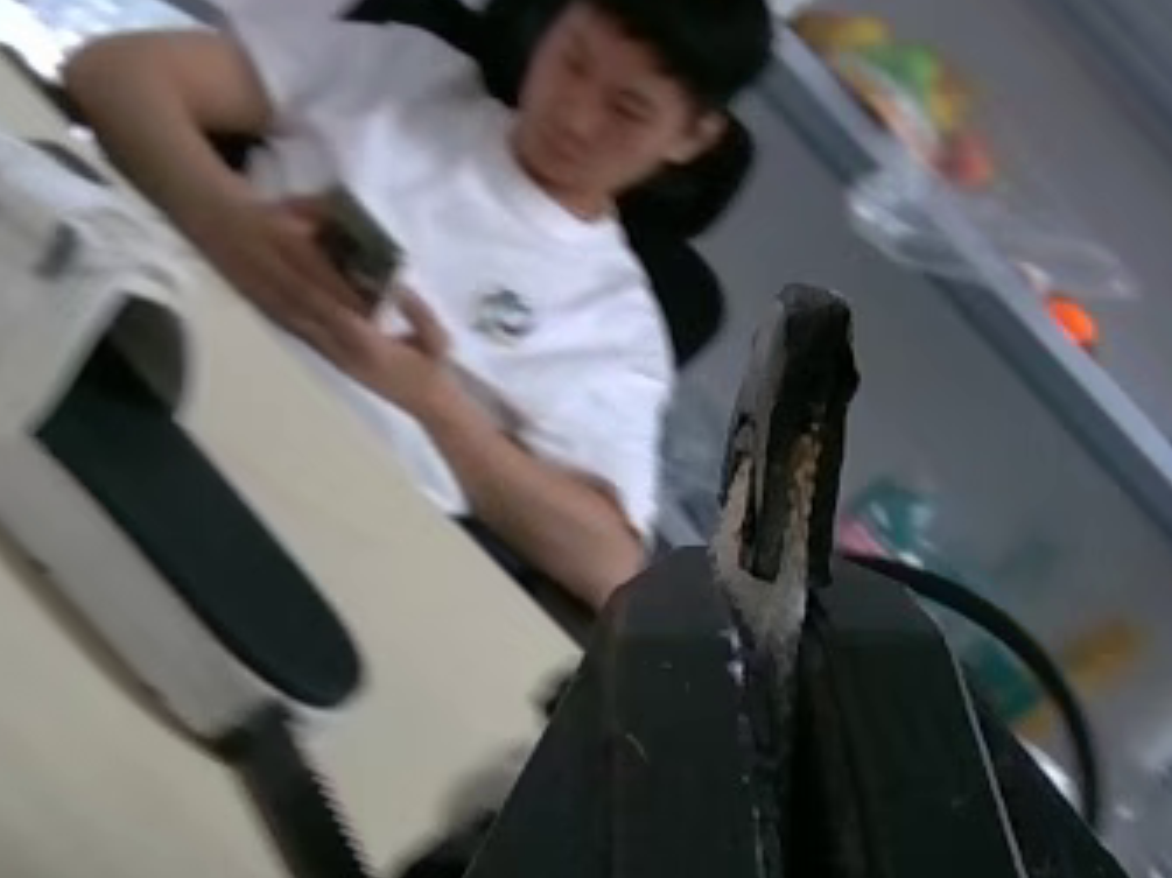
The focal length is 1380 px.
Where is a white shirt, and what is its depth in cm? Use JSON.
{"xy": [386, 117], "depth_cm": 118.9}
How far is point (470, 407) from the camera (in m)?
1.118
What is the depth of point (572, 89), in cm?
118.4
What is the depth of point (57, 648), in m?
0.342
